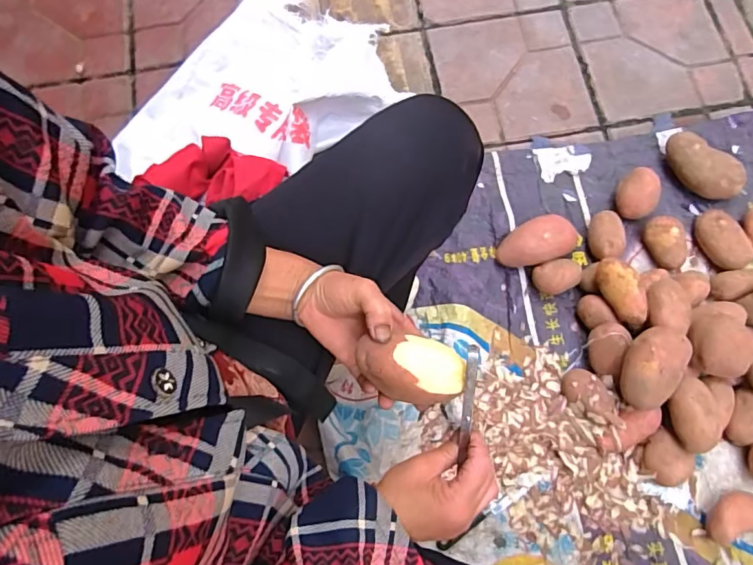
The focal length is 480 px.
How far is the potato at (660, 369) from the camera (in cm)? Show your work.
Opposite edges: (672, 330), (634, 408)
Physical size: about 13.3 cm
Apparent size = sqrt((672 - 634)^2 + (408 - 330)^2) = 87 px
Distance = focal length * physical size / apparent size = 480 * 13.3 / 87 = 73.4 cm
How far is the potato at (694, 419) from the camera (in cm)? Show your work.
Opposite edges: (678, 385), (712, 449)
Physical size: about 10.9 cm
Apparent size = sqrt((712 - 678)^2 + (449 - 385)^2) = 72 px
Distance = focal length * physical size / apparent size = 480 * 10.9 / 72 = 72.7 cm
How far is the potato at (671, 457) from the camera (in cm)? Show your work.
Opposite edges: (647, 441), (687, 481)
Physical size: about 8.9 cm
Apparent size = sqrt((687 - 647)^2 + (481 - 441)^2) = 57 px
Distance = focal length * physical size / apparent size = 480 * 8.9 / 57 = 74.9 cm
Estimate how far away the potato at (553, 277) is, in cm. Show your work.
Opposite edges: (530, 277), (582, 277)
Physical size: about 8.9 cm
Apparent size = 582 - 530 = 52 px
Distance = focal length * physical size / apparent size = 480 * 8.9 / 52 = 82.2 cm
